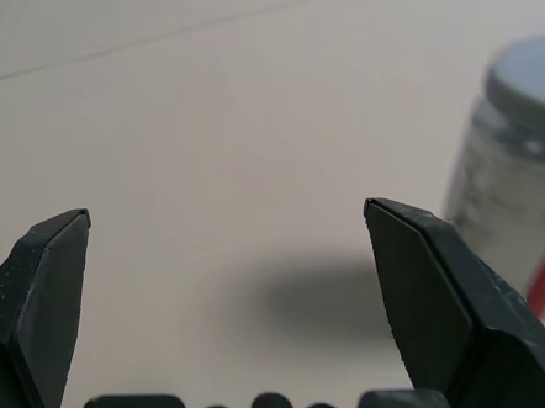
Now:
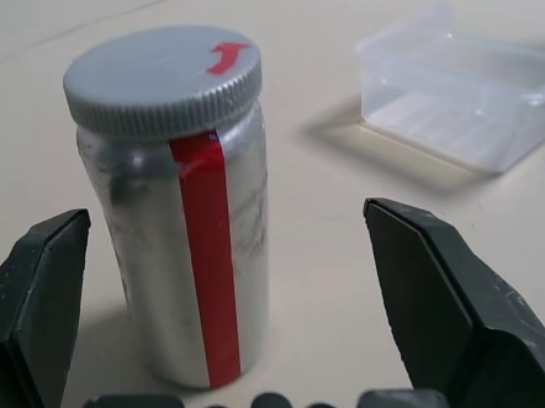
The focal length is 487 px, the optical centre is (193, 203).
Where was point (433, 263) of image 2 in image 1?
on the gripper
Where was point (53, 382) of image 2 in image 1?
on the gripper
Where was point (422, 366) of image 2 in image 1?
on the gripper
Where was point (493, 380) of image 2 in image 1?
on the gripper
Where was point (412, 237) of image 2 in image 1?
on the gripper
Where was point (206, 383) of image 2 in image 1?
hidden
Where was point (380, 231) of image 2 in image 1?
on the gripper
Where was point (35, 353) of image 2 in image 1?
on the gripper
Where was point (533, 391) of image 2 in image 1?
on the gripper
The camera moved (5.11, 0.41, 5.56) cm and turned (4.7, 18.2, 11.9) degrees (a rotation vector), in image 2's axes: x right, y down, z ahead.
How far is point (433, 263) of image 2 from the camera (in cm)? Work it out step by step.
Match in image 1: it moves with the camera, so can't triangulate
Depth ~ 9.1 cm
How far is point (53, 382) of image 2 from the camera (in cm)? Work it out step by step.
Match in image 1: it moves with the camera, so can't triangulate
Depth ~ 9.2 cm
